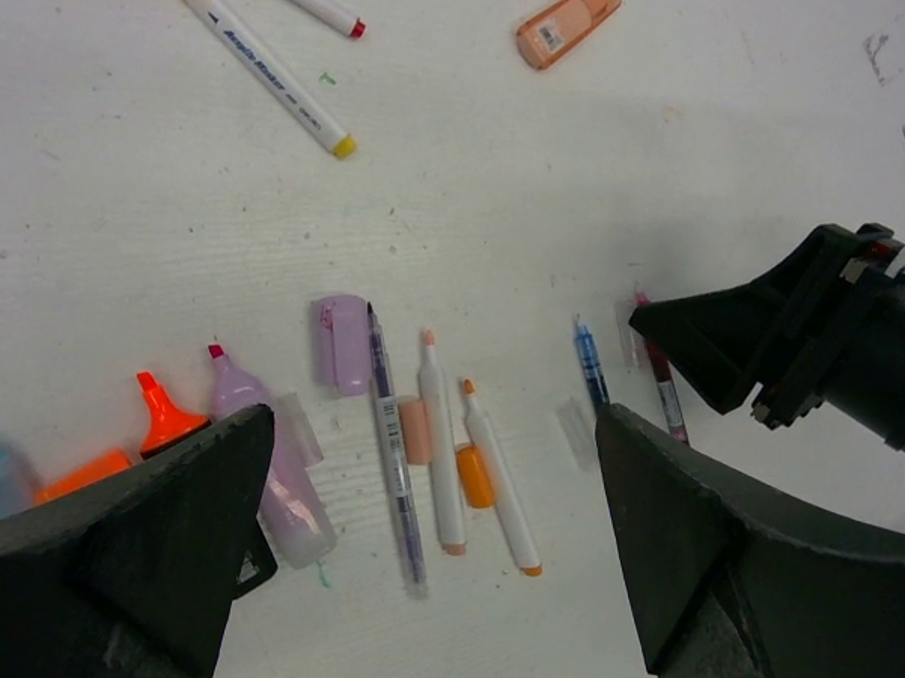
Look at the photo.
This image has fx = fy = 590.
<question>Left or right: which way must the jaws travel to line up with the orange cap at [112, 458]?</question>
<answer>Left</answer>
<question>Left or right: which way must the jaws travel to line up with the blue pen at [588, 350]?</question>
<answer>Right</answer>
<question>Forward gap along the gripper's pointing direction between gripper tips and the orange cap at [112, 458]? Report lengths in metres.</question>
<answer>About 0.029 m</answer>
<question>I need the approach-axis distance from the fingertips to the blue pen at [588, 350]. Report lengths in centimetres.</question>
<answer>About 13.2 cm</answer>
